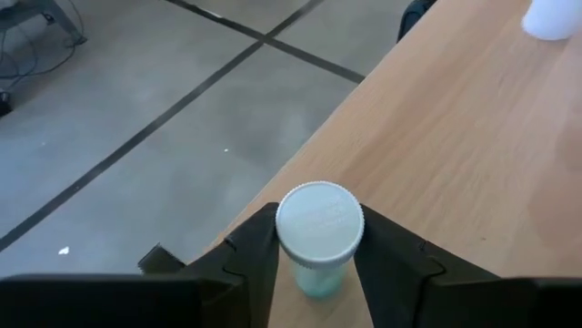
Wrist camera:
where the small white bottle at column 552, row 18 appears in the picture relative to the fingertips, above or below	above
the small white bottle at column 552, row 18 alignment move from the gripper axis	right 6.4 inches; up 3.2 inches
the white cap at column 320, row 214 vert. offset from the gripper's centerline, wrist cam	up 0.5 inches
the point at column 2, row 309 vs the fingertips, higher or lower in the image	lower
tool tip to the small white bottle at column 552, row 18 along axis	4.8 inches
